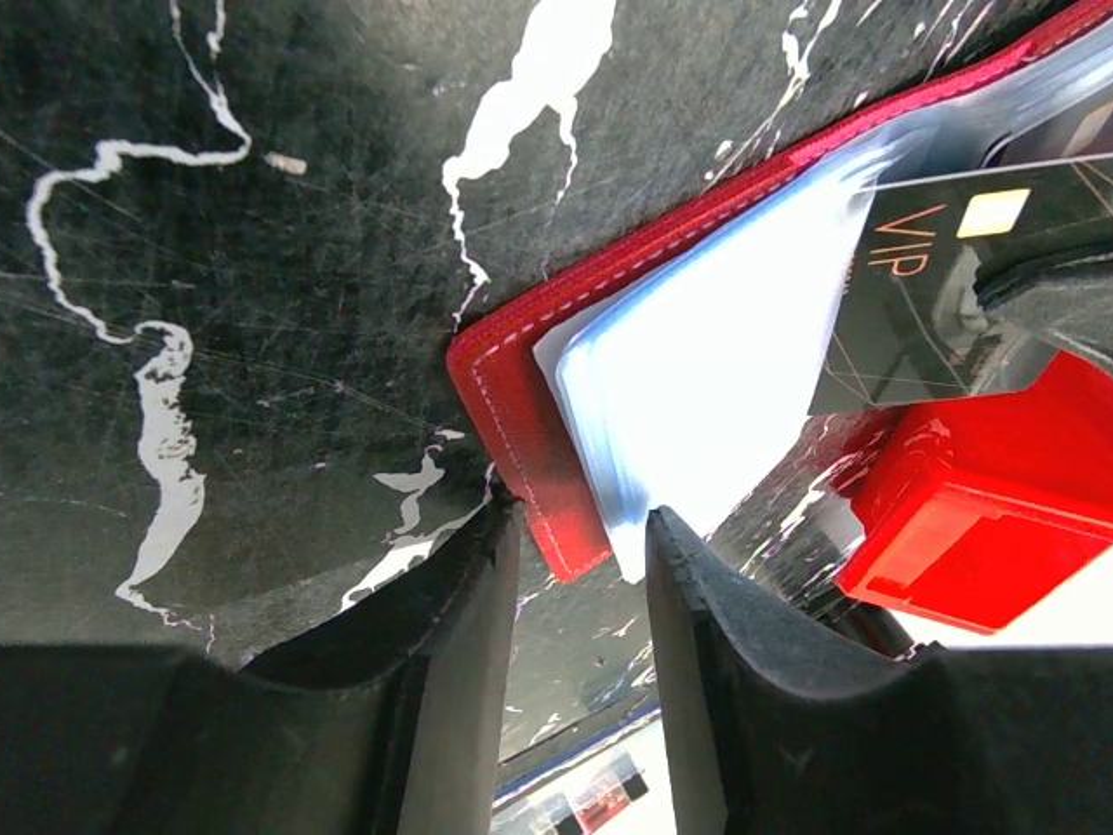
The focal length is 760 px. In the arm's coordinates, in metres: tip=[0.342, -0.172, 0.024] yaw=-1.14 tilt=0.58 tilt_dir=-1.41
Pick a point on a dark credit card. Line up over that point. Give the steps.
Dark credit card: at (959, 225)
Where the gripper would land: (574, 509)
Offset right in the image ≈ 0.073 m
Offset up in the image ≈ 0.046 m
Image right, in the arm's axes = (cos(yaw), sin(yaw)) = (cos(-1.14), sin(-1.14)) = (0.418, -0.909)
Image up, in the arm's axes = (-sin(yaw), cos(yaw)) = (0.909, 0.418)
Move = offset right · image right + offset up · image up = 0.073 · (0.418, -0.909) + 0.046 · (0.909, 0.418) = (0.072, -0.047) m
New position = tip + move = (0.342, -0.172) + (0.072, -0.047) = (0.414, -0.219) m
Length of the move = √(0.072² + (-0.047)²) = 0.086 m
Lined up already (within 0.02 m)? 0.086 ≥ 0.02, so no
